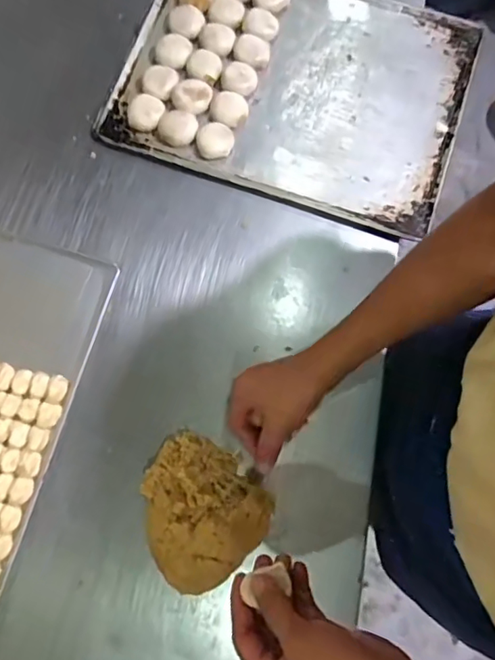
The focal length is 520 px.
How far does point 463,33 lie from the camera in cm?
71.3

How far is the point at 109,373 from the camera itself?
0.66 metres

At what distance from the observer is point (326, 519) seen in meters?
0.62

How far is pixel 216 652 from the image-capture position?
24.49 inches

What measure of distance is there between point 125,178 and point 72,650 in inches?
22.37

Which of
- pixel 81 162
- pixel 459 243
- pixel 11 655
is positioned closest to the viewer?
pixel 459 243

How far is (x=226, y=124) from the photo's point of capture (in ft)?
2.26

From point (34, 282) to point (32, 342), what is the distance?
7.8cm

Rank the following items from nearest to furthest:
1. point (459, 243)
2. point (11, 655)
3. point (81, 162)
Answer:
1. point (459, 243)
2. point (11, 655)
3. point (81, 162)

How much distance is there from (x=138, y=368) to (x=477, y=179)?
1.44 meters

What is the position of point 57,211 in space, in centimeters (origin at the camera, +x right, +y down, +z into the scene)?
(-25.5, -16.1, 67.9)

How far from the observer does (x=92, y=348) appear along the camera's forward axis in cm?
65.6

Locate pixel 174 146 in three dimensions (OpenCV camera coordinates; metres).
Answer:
(-0.100, -0.251, 0.679)

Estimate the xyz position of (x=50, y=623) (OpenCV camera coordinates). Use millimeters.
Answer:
(-223, 327, 614)

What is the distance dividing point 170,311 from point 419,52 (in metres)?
0.52

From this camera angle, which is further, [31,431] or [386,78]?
[386,78]

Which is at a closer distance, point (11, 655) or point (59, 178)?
point (11, 655)

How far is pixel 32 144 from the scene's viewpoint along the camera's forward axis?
795 mm

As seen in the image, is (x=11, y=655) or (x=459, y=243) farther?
(x=11, y=655)

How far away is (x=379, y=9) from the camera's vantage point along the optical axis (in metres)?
0.72

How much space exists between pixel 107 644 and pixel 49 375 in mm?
312

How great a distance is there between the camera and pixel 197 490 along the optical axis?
0.58 m

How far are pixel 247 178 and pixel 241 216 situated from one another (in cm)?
5.3
